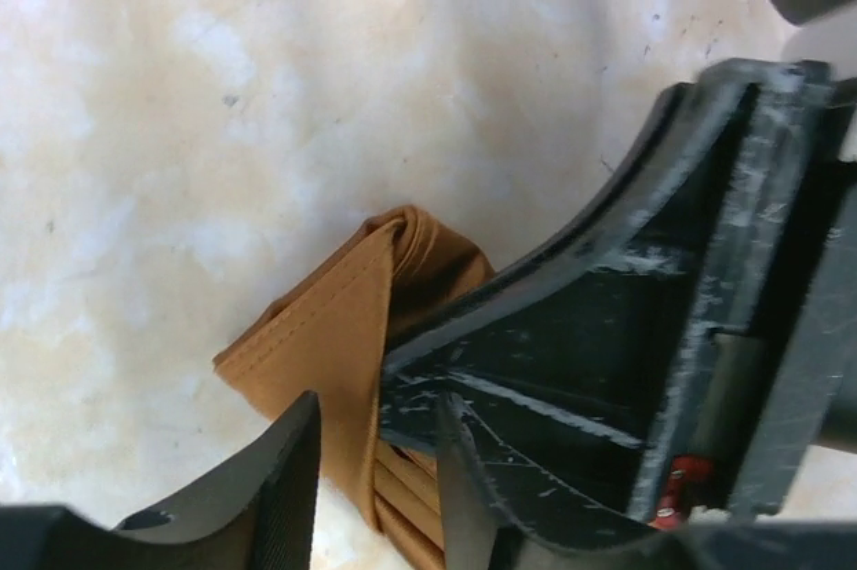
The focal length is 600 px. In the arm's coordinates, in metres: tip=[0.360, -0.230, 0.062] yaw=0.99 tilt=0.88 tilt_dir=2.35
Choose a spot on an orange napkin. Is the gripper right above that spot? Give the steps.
Orange napkin: pixel (407, 265)
Spot straight below the gripper: (370, 402)
Gap right in the image ≈ 0.014 m
Gap up in the image ≈ 0.038 m
Image right, in the arm's axes = (cos(yaw), sin(yaw)) = (cos(0.99), sin(0.99)) = (0.549, 0.836)
Image up, in the arm's axes = (-sin(yaw), cos(yaw)) = (-0.836, 0.549)
Move = gap right * image right + gap up * image up = 0.014 * (0.549, 0.836) + 0.038 * (-0.836, 0.549) = (-0.024, 0.033) m
New position = tip + move = (0.360, -0.230) + (-0.024, 0.033) = (0.336, -0.197) m
Length of the move = sqrt((-0.024)^2 + 0.033^2) = 0.041 m
Lined up (within 0.02 m)? 0.041 >= 0.02, so no
